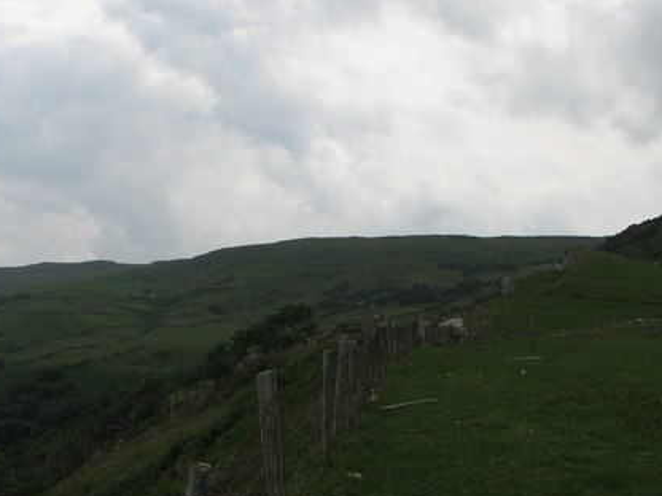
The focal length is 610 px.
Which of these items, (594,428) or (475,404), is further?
(475,404)

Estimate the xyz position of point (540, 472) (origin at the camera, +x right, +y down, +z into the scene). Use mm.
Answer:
(4613, 4961, 13196)

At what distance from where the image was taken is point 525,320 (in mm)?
56401

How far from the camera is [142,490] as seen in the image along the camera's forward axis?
1324 inches

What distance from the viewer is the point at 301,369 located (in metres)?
40.4

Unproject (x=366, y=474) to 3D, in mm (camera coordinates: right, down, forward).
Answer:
(882, 5371, 14588)

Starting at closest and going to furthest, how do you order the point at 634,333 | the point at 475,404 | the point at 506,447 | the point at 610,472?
the point at 610,472 → the point at 506,447 → the point at 475,404 → the point at 634,333

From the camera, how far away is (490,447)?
1572 centimetres

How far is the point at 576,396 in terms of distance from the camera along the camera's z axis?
20984mm

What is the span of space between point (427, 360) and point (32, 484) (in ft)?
208

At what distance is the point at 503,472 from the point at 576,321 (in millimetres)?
46546

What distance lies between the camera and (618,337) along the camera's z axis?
40128mm

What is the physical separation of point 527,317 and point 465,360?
81.2 ft

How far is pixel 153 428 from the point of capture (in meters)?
67.1

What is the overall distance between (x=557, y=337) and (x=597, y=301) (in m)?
21.5

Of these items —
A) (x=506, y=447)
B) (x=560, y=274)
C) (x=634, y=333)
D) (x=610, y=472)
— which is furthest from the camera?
(x=560, y=274)

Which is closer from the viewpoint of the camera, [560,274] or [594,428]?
[594,428]

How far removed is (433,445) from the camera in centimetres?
1645

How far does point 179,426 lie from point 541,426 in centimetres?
4508

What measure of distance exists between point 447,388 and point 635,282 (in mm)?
51794

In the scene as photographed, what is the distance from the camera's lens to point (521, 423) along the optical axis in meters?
18.2

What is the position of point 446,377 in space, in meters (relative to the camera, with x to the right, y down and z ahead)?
(5.48, 6.13, 28.52)
